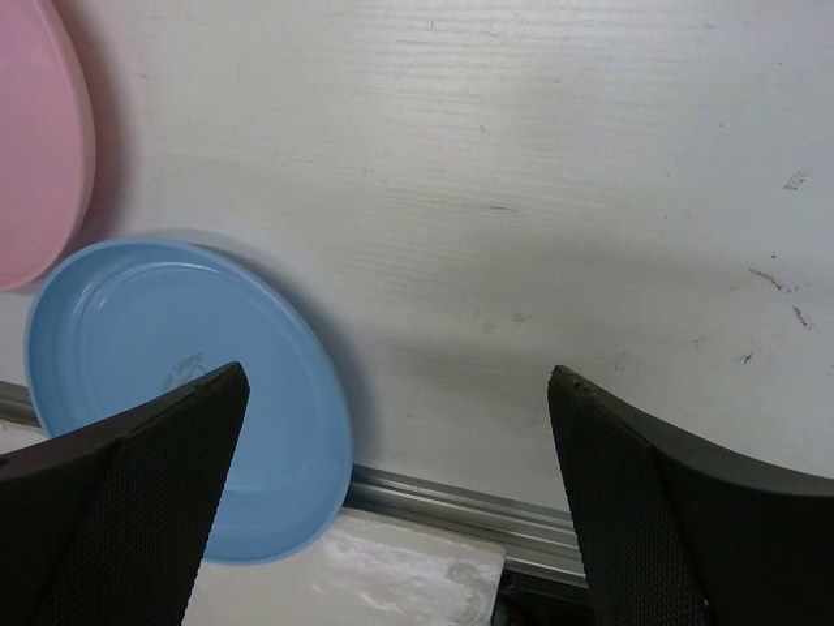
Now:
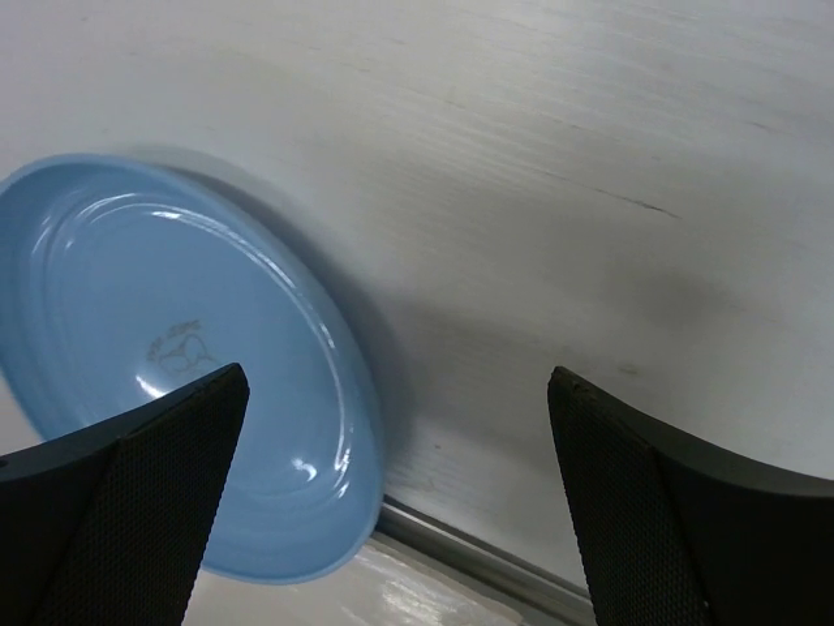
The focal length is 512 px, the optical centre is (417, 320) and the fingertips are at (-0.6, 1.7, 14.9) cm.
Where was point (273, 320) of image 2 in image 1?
[265, 349]
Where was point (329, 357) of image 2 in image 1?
[309, 371]
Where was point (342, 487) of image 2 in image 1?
[321, 475]
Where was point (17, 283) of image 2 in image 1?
[59, 343]
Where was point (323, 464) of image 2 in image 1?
[306, 460]
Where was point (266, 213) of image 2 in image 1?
[259, 268]
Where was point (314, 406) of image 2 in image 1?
[298, 415]
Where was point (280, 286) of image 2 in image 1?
[271, 319]
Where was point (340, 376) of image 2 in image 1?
[318, 386]
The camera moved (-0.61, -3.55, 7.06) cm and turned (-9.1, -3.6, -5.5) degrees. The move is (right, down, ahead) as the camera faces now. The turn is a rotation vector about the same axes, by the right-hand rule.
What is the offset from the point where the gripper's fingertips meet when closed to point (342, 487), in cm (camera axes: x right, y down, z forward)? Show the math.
Match in image 1: (321, 475)
Lens distortion: small
Corrected for the turn = (321, 475) rotated by (9.1, 3.6, 5.5) degrees = (347, 381)
Shift in y = 381 - 487 = -106 px
Pixels from centre = 381 - 320 = 61 px
Depth = (focal length · move down - pixels from centre · move ahead) / shift = (512 · (-3.55) - 61 · 7.06) / (-106) = (-1817.6 - 430.66) / (-106) = -2248.26 / (-106) = 21.2 cm
Right of the camera = (x - centre x) · depth / focal length = (342 - 417) · 21.2 / 512 = -3.1 cm
Down from the camera = (y - centre y) · depth / focal length = (487 - 320) · 21.2 / 512 = 6.9 cm
Offset = (right, down, depth) - fingertips = (-3.1, 6.9, 21.2) - (-0.6, 1.7, 14.9) = (-2.5, 5.2, 6.3) cm
Between the fingers? no
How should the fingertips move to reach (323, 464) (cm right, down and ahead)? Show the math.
Match in image 1: (306, 460)
Lens distortion: small
Corrected for the turn = (306, 460) rotated by (9.1, 3.6, 5.5) degrees = (333, 365)
Shift in y = 365 - 464 = -99 px
Pixels from centre = 365 - 320 = 45 px
Depth = (focal length · move down - pixels from centre · move ahead) / shift = (512 · (-3.55) - 45 · 7.06) / (-99) = (-1817.6 - 317.7) / (-99) = -2135.3 / (-99) = 21.6 cm
Right of the camera = (x - centre x) · depth / focal length = (323 - 417) · 21.6 / 512 = -4.0 cm
Down from the camera = (y - centre y) · depth / focal length = (464 - 320) · 21.6 / 512 = 6.1 cm
Offset = (right, down, depth) - fingertips = (-4.0, 6.1, 21.6) - (-0.6, 1.7, 14.9) = (-3.4, 4.4, 6.7) cm
Between the fingers? no
